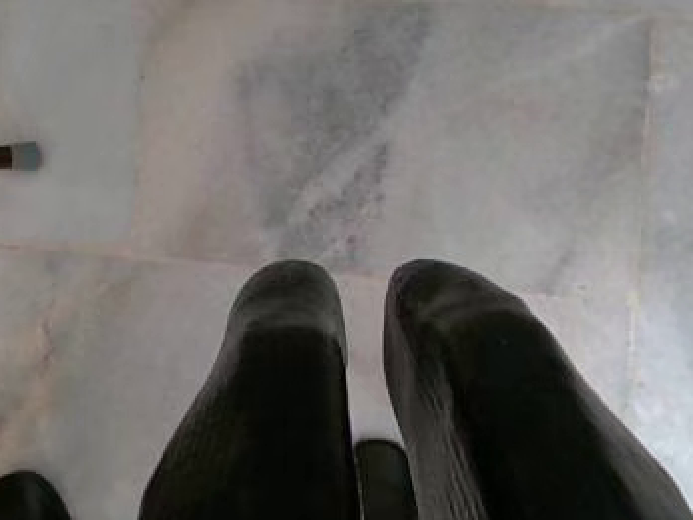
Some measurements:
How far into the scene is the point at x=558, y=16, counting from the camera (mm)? 702
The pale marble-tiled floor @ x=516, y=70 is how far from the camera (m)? 0.695
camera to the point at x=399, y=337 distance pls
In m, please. 0.091
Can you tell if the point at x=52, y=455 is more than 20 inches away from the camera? yes
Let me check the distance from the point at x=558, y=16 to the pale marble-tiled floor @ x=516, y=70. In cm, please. 6.0
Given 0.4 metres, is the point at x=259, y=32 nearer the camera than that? no
